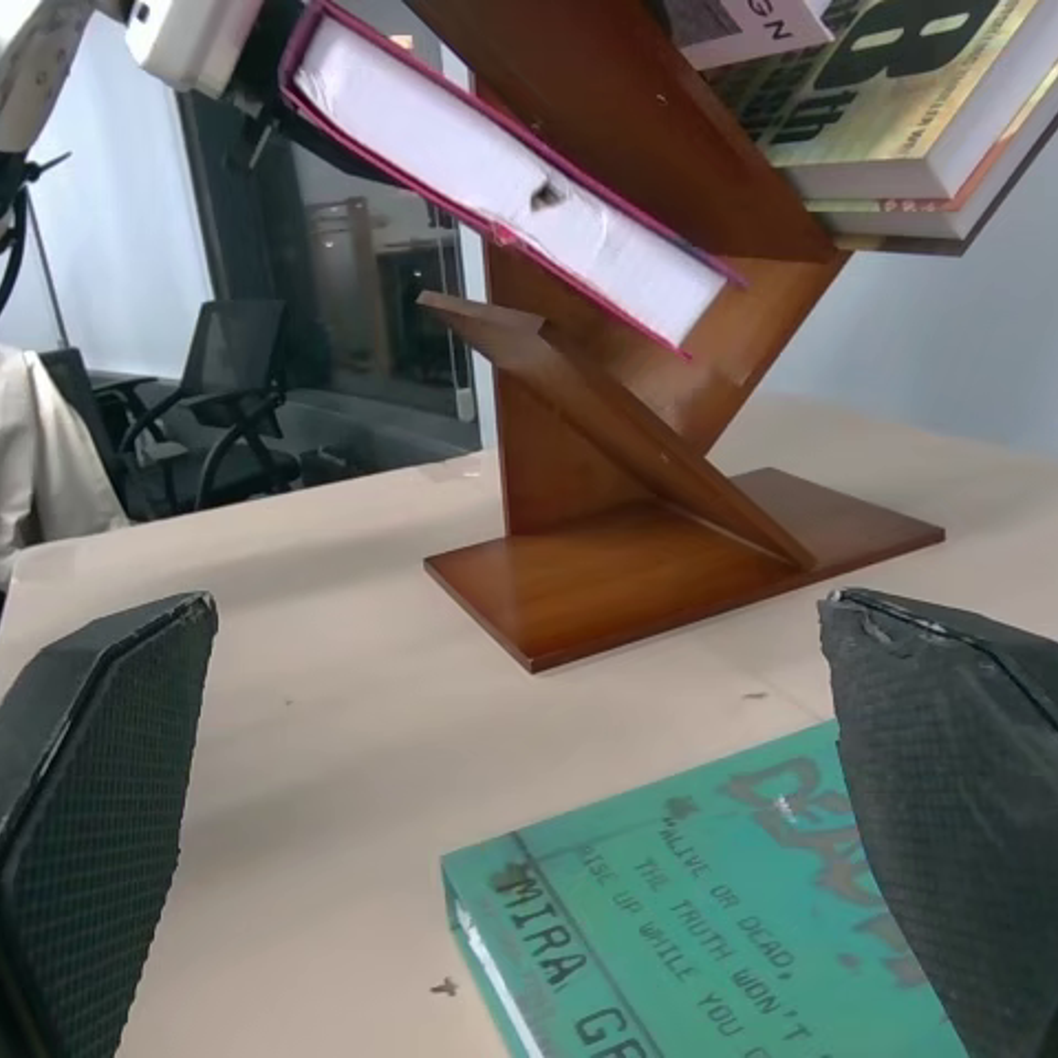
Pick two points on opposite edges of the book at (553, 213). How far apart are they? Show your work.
Actual span ≈ 17.0 cm
Edge pixels: (291, 45), (705, 310)
Apparent span = √((705 − 291)² + (310 − 45)²) = 492 px
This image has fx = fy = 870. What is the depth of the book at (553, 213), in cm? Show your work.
Distance from the camera = focal length × actual span / apparent span = 870 × 17.0 / 492 = 30.1 cm
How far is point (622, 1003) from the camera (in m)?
0.226
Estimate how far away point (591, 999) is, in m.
0.229
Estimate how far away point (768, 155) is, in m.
0.445
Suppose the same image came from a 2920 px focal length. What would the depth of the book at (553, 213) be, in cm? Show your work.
Distance from the camera = focal length × actual span / apparent span = 2920 × 17.0 / 492 = 100.9 cm
